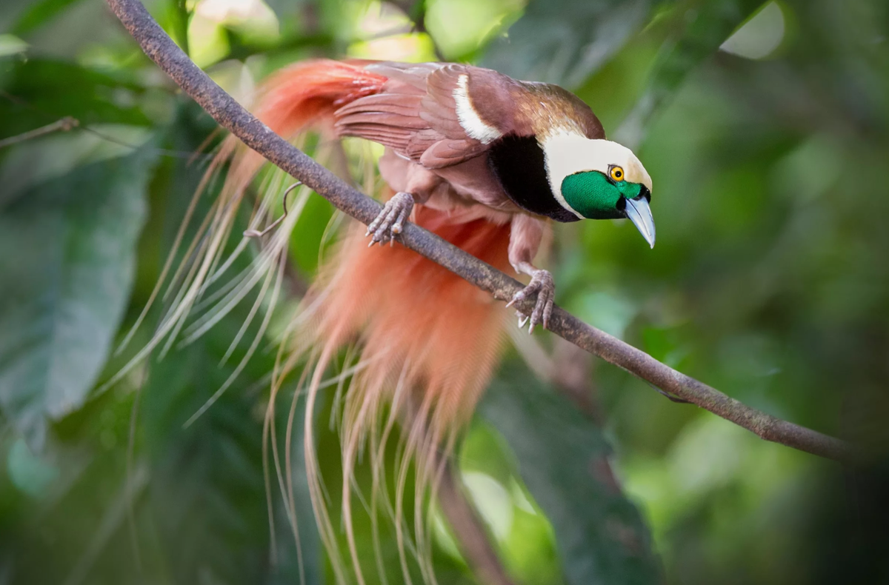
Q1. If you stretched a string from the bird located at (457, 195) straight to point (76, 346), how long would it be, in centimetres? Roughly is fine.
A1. About 23 centimetres.

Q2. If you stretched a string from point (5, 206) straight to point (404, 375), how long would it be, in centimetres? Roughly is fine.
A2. About 28 centimetres.

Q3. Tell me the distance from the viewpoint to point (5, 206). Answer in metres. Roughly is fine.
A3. The camera is 0.63 metres from point (5, 206).

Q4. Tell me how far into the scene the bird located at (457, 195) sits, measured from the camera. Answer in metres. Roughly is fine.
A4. It's about 0.51 metres away.

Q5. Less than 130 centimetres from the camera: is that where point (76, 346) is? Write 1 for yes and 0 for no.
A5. 1

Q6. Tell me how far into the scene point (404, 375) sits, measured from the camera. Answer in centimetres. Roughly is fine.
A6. 54 centimetres.

